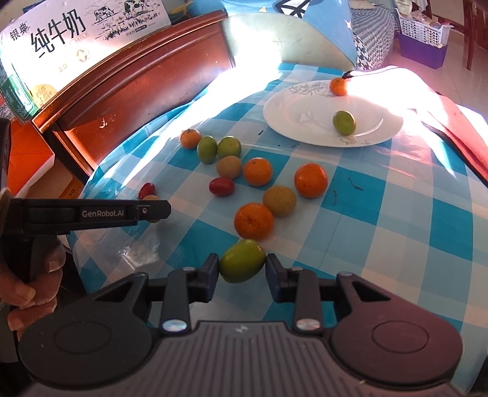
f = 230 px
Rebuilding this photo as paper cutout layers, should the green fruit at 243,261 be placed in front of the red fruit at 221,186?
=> Yes
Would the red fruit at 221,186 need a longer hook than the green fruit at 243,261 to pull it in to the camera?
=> Yes
